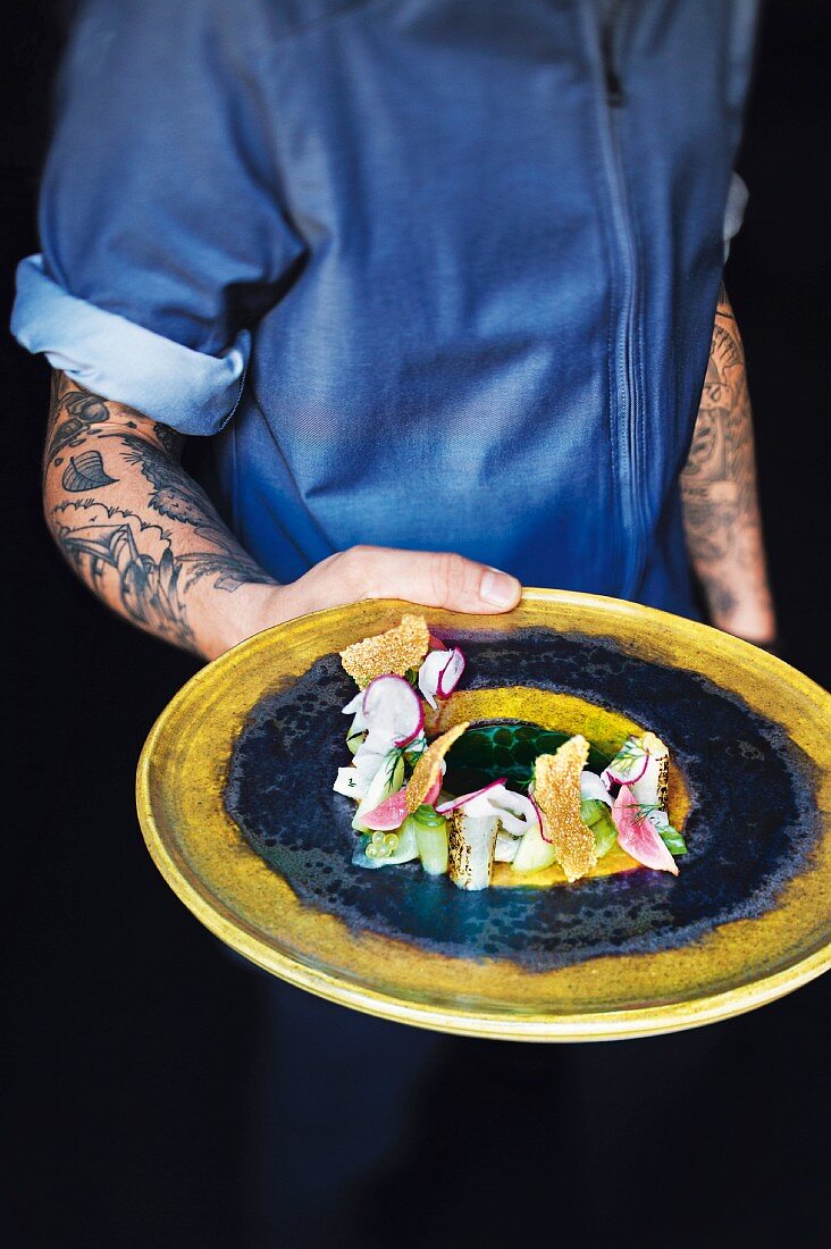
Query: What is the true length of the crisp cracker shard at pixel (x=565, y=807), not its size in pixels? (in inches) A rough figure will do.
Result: 2 in
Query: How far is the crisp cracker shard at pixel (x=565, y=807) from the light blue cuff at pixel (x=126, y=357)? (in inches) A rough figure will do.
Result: 13 in
